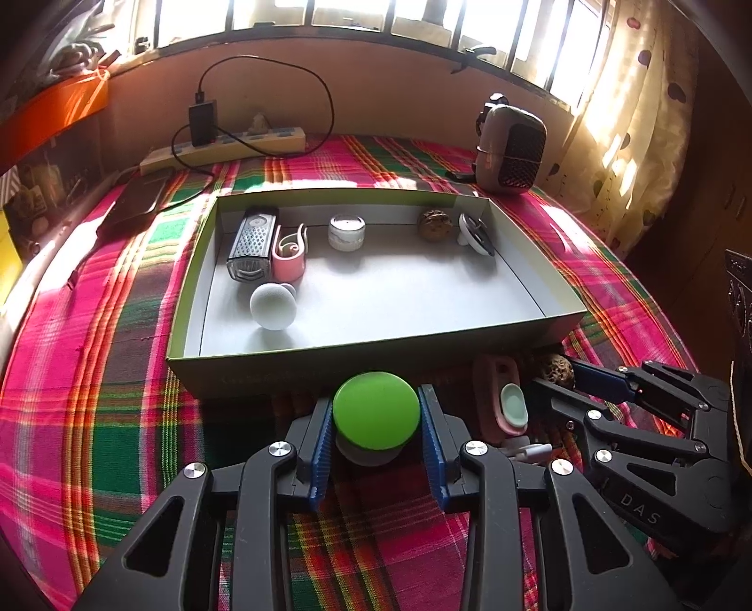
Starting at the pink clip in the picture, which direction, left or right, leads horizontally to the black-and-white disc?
Right.

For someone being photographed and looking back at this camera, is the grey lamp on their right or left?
Right.

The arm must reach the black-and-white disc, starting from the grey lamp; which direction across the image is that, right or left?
Right.

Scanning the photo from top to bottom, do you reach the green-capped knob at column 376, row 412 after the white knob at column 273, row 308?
Yes.

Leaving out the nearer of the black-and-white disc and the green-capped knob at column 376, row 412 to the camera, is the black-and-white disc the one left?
Yes.

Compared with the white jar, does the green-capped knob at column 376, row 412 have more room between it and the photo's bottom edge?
No.

